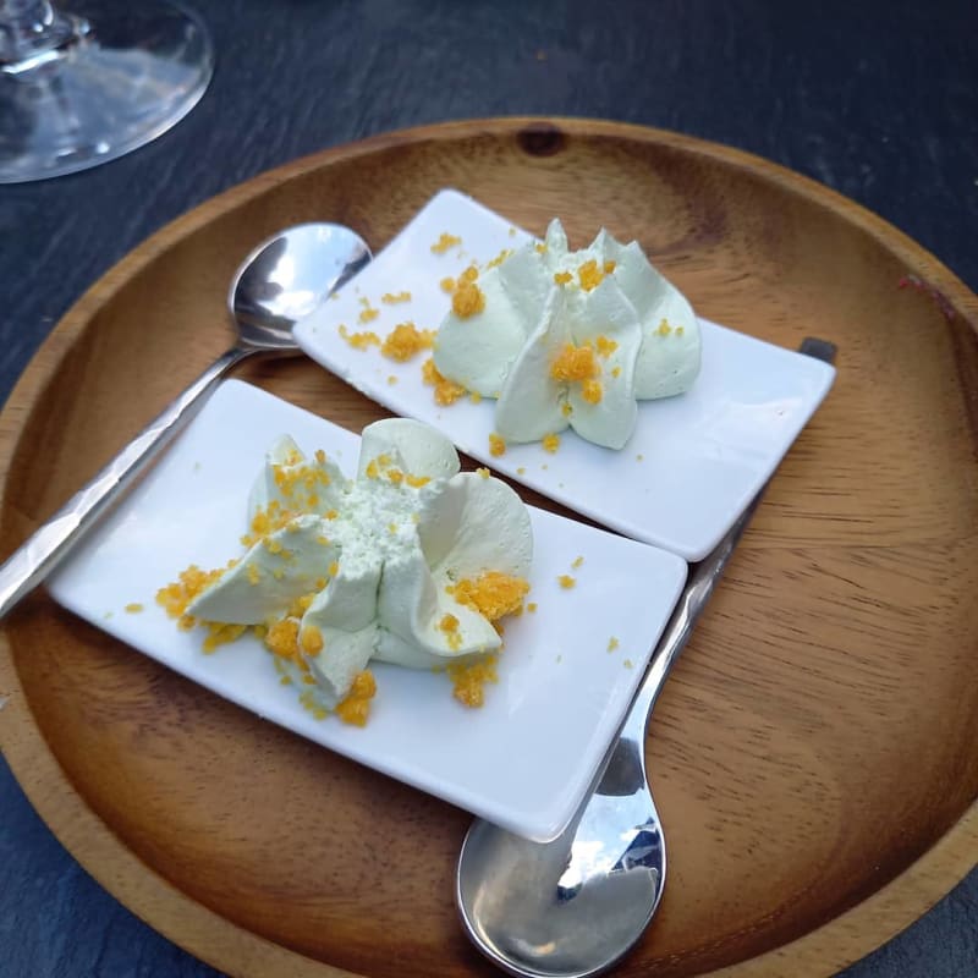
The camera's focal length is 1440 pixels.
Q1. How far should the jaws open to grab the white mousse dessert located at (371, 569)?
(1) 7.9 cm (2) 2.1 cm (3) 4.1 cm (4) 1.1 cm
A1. 1

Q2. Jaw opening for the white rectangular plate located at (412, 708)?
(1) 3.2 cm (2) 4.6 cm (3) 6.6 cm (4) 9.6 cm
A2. 3

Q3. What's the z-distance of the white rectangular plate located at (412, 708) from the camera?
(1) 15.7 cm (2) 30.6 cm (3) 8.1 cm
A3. 2

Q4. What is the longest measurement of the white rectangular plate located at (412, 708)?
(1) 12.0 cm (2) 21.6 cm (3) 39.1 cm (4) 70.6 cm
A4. 1

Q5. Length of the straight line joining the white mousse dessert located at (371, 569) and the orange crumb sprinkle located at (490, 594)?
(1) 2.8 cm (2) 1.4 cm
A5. 1

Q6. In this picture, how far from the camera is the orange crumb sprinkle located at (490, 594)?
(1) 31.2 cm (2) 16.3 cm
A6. 1

